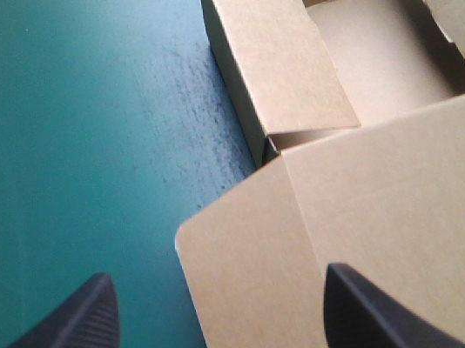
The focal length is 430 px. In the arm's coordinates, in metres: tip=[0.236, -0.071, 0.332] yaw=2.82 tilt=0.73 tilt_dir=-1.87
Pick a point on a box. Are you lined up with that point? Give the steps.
Box: at (375, 74)
Spot straight below the gripper: (226, 336)
Error right in the image ≈ 0.162 m
Error up in the image ≈ 0.251 m
Image right, in the arm's axes = (cos(yaw), sin(yaw)) = (cos(2.82), sin(2.82)) = (-0.949, 0.316)
Image up, in the arm's axes = (-sin(yaw), cos(yaw)) = (-0.316, -0.949)
Move = error right × image right + error up × image up = 0.162 × (-0.949, 0.316) + 0.251 × (-0.316, -0.949) = (-0.233, -0.187) m
New position = tip + move = (0.236, -0.071) + (-0.233, -0.187) = (0.003, -0.258) m
Length of the move = √((-0.233)² + (-0.187)²) = 0.299 m
Lined up (within 0.02 m)? 0.299 ≥ 0.02, so no
